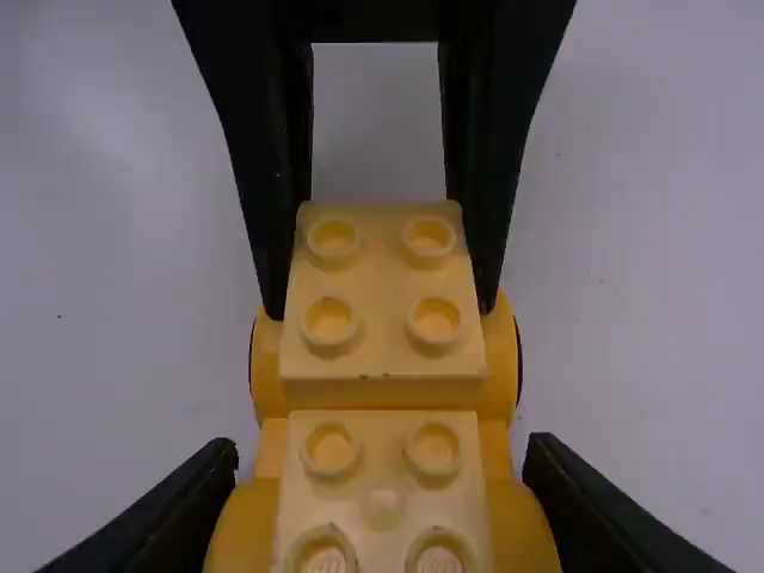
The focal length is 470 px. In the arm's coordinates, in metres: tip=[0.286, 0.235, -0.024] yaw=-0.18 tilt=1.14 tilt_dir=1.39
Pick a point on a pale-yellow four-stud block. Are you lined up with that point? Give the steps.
Pale-yellow four-stud block: at (380, 340)
Where the gripper would land if lowered straight down: (387, 463)
Offset right in the image ≈ -0.002 m
Offset up in the image ≈ 0.010 m
Image right, in the arm's axes = (cos(yaw), sin(yaw)) = (cos(-0.18), sin(-0.18)) = (0.984, -0.179)
Image up, in the arm's axes = (-sin(yaw), cos(yaw)) = (0.179, 0.984)
Move = offset right × image right + offset up × image up = -0.002 × (0.984, -0.179) + 0.010 × (0.179, 0.984) = (0.000, 0.010) m
Goal = tip + move = (0.286, 0.235) + (0.000, 0.010) = (0.286, 0.245) m
Length of the move = √(0.000² + 0.010²) = 0.010 m
Lined up (within 0.02 m)? 0.010 < 0.02, so yes
